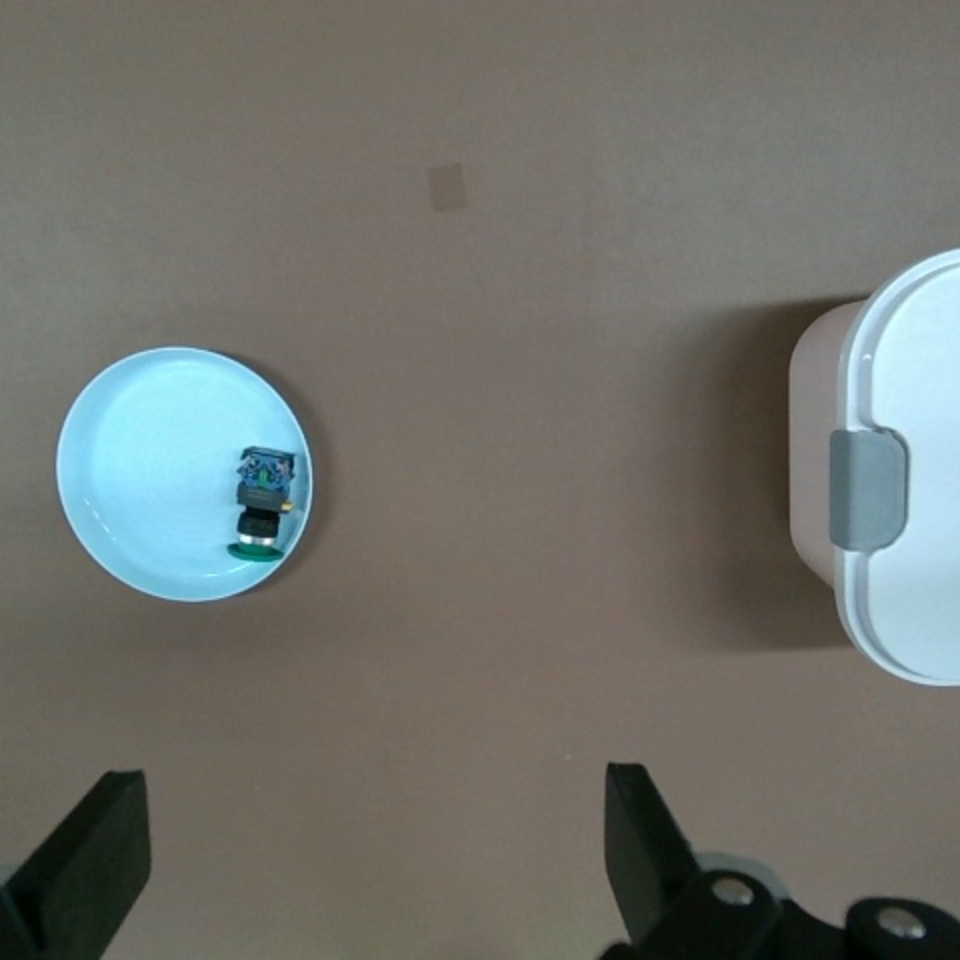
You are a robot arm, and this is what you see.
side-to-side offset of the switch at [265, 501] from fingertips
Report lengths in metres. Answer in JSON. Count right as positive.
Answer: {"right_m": -0.105}
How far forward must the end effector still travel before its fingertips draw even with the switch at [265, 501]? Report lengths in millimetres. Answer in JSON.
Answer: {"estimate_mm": 376}
